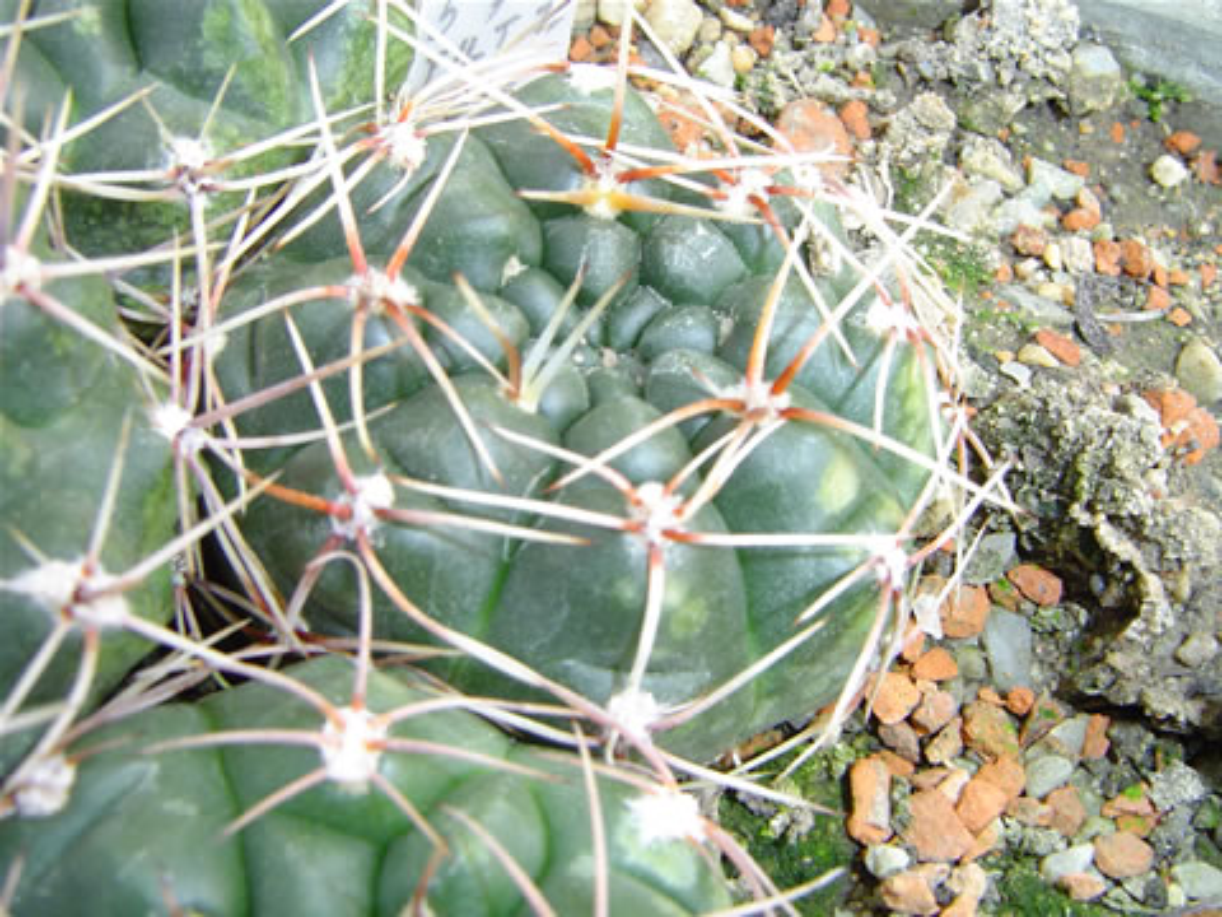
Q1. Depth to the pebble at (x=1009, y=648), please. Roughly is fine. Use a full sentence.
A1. From the viewpoint of this photo, the pebble at (x=1009, y=648) is 9 inches away.

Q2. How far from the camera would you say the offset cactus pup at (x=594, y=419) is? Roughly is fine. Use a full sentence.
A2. The offset cactus pup at (x=594, y=419) sits 7 inches from the camera.

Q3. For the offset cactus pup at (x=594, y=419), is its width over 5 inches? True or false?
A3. False

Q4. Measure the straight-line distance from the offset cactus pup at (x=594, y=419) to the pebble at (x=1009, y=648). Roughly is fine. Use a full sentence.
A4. Measured in 3D, the distance from the offset cactus pup at (x=594, y=419) to the pebble at (x=1009, y=648) is 3 inches.

